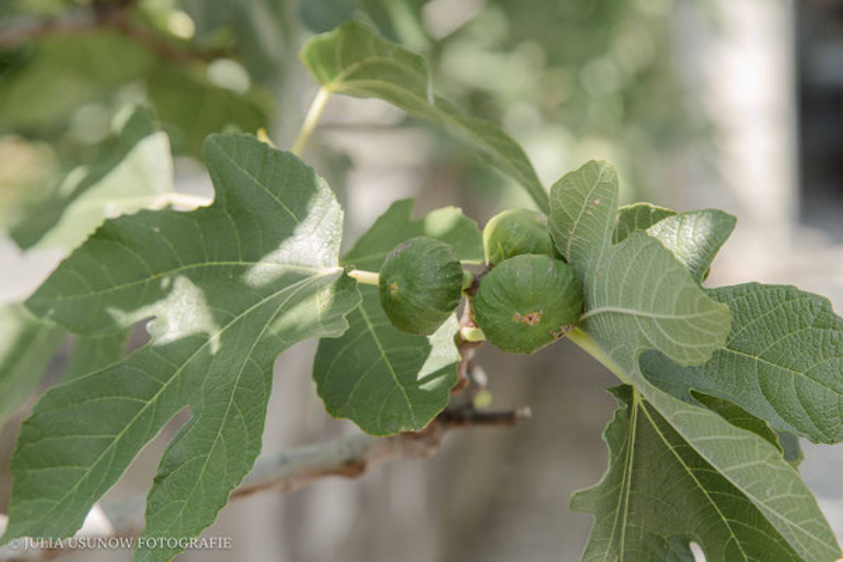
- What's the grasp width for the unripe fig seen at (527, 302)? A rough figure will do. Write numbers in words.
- Three centimetres
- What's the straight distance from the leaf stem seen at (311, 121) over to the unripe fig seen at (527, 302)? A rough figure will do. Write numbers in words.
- Eighteen centimetres
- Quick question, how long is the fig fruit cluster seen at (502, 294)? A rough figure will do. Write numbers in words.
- Six centimetres
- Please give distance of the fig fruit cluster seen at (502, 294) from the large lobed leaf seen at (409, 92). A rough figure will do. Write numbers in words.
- Twelve centimetres
